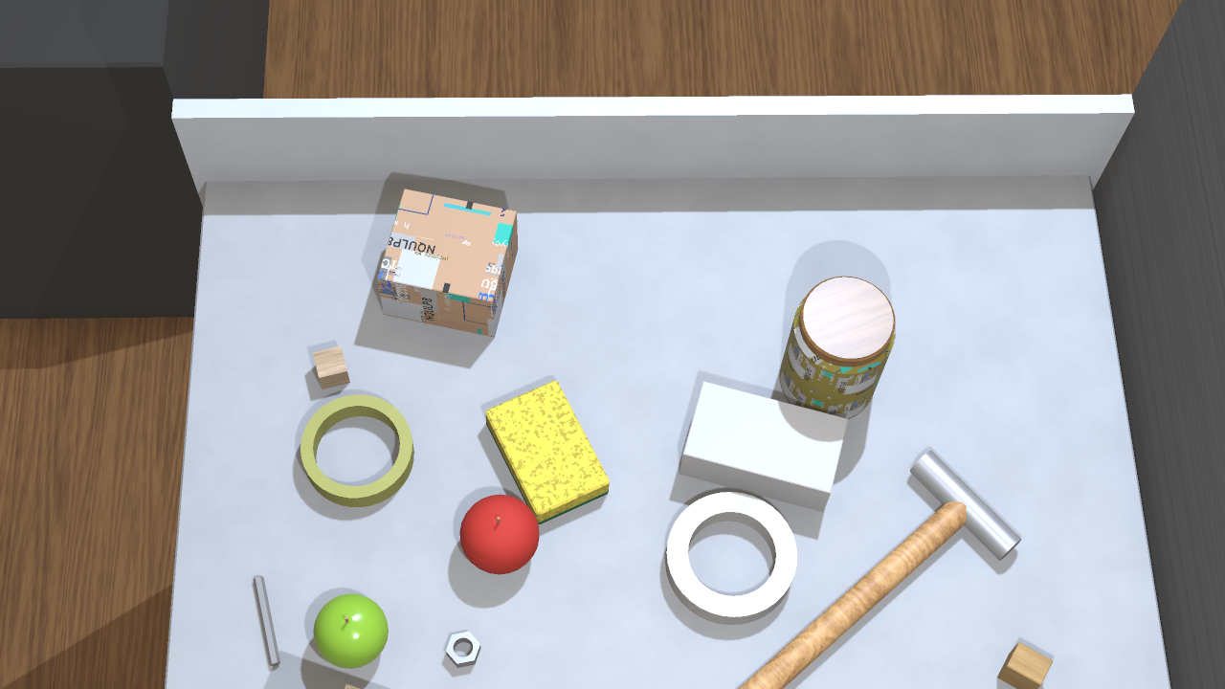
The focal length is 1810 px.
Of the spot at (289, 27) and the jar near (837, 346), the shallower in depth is the jar near (837, 346).
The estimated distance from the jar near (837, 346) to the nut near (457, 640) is 0.4 meters.
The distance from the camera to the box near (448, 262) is 1.6 meters.
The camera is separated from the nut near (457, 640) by 1.5 meters.
